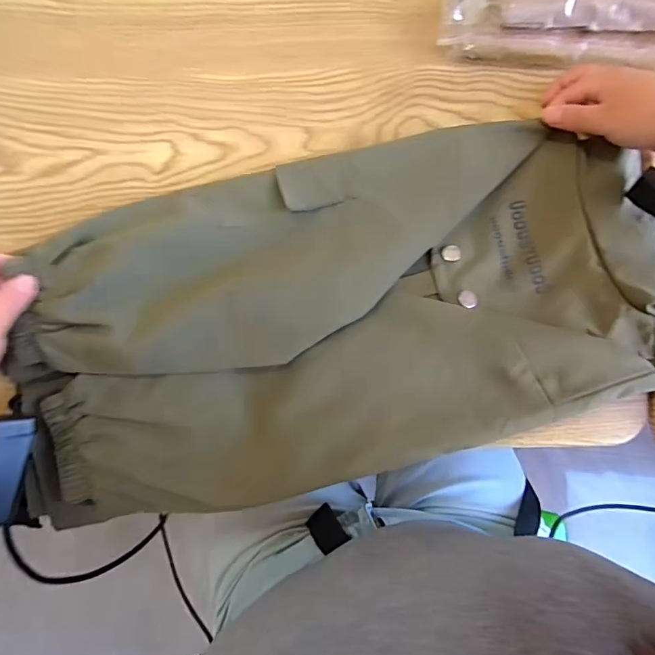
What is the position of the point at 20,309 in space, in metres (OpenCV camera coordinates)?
(-0.226, -0.014, 0.348)

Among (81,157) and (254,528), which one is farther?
(254,528)

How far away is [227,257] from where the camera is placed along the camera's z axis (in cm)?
36.9

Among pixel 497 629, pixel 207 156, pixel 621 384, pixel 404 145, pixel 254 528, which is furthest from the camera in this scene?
pixel 254 528

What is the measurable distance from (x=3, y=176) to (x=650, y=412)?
607 millimetres

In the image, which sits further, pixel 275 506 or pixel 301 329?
pixel 275 506

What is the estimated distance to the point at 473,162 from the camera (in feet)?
1.25

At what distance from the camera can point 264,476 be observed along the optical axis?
345 millimetres

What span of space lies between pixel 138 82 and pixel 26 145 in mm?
121

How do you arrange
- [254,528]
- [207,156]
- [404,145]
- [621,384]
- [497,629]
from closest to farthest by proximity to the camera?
1. [497,629]
2. [621,384]
3. [404,145]
4. [207,156]
5. [254,528]

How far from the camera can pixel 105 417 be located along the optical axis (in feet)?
1.14

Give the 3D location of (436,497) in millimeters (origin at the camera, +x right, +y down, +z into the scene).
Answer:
(129, 199, 538)

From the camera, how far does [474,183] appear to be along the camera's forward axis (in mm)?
383

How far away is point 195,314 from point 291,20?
322mm

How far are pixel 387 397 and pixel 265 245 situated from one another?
0.510 ft

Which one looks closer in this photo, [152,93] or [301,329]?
[301,329]

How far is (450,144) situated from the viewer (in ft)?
1.23

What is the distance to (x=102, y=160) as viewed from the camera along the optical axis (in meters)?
0.44

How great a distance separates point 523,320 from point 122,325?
1.005ft

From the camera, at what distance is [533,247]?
380 mm

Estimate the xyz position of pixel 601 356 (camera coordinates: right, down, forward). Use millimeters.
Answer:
(215, 23, 352)

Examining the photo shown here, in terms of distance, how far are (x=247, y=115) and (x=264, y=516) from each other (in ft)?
1.49

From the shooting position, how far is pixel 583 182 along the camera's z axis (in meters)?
0.38
